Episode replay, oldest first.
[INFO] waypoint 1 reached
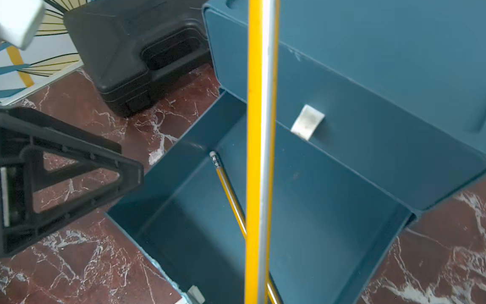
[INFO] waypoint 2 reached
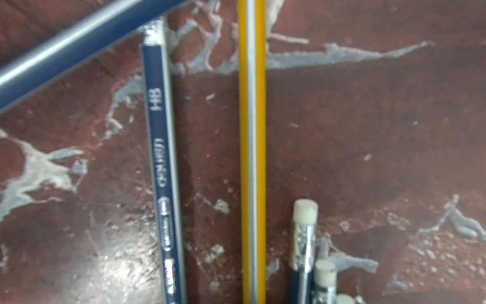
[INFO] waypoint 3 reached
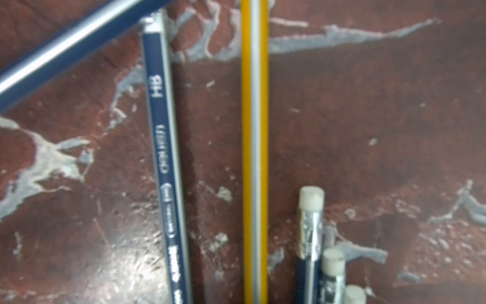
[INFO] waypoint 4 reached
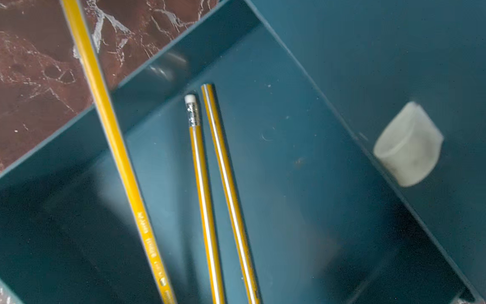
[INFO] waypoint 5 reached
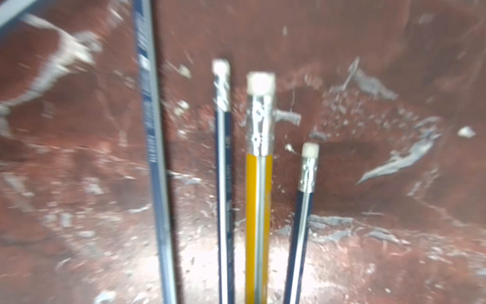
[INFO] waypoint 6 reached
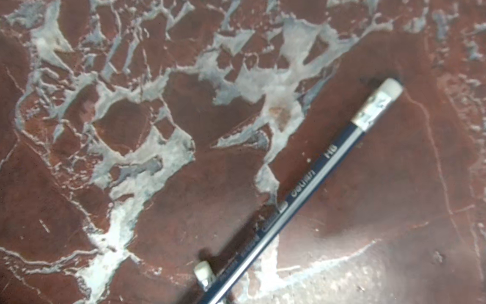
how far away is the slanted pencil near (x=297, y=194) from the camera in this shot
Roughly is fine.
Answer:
11 cm
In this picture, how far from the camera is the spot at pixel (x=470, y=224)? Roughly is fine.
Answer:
11 cm
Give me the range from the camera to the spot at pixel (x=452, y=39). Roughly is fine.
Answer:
10 cm
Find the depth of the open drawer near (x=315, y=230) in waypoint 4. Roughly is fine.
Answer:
19 cm
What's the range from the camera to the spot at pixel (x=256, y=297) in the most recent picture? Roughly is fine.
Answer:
13 cm
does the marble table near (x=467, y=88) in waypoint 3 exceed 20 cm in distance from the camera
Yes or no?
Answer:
no
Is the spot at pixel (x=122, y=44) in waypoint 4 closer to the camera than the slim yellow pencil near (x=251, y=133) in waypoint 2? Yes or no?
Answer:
no
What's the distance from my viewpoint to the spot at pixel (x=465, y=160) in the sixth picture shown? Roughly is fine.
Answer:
11 cm
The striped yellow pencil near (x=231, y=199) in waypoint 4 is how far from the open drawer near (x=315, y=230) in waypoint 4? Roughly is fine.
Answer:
6 cm
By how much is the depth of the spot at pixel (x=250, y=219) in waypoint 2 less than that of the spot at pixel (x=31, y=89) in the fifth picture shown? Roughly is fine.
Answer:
5 cm
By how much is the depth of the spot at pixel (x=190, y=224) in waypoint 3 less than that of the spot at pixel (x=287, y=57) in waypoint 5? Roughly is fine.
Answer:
3 cm
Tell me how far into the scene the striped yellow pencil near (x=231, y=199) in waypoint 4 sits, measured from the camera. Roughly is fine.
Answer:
18 cm
